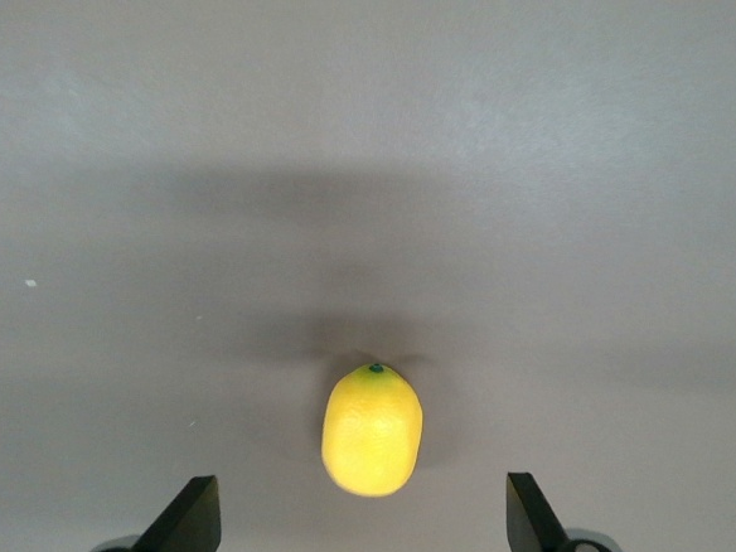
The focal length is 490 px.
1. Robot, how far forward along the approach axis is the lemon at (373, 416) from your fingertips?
Roughly 10.8 centimeters ahead of the tips.
